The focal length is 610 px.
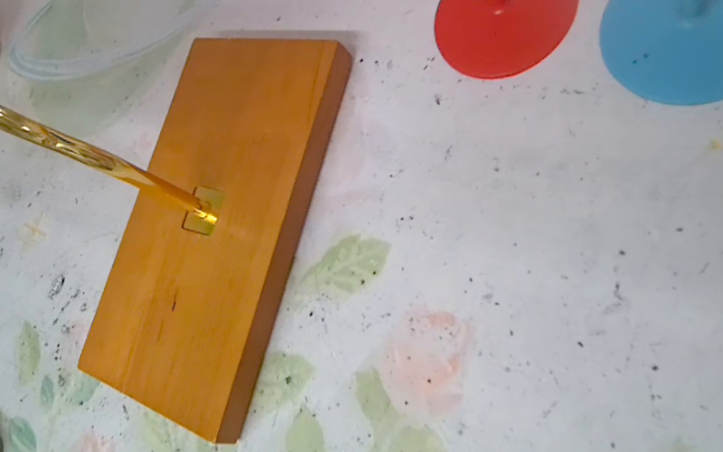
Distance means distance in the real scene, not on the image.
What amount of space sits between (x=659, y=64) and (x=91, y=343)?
33.8 centimetres

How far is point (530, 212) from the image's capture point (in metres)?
0.284

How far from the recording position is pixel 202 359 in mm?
323

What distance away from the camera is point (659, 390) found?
0.244 m

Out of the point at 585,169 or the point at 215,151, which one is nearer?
the point at 585,169

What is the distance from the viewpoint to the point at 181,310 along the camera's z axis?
338 mm

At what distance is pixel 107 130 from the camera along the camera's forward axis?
44.9cm

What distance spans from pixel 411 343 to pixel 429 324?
12 mm

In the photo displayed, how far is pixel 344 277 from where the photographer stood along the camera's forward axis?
32.0 cm

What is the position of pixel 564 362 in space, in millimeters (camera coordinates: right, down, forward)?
(83, 52, 262)

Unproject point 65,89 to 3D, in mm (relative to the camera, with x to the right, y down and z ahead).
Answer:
(-252, -108, 492)

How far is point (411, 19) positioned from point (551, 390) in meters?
0.199

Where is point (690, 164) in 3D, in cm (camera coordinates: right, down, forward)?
(13.5, -2.4, 25.9)

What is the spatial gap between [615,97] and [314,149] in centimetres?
15.3

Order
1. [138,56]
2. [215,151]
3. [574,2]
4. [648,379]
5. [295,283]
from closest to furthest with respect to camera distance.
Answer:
[648,379], [574,2], [295,283], [215,151], [138,56]

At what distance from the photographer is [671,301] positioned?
0.819 feet

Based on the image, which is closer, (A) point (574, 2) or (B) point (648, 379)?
(B) point (648, 379)

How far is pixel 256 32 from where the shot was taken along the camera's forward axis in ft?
1.316

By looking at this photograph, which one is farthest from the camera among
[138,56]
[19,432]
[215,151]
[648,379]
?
[138,56]

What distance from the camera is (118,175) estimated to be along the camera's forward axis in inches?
11.83

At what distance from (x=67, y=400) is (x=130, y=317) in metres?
0.085

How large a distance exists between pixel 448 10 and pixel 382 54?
0.043m
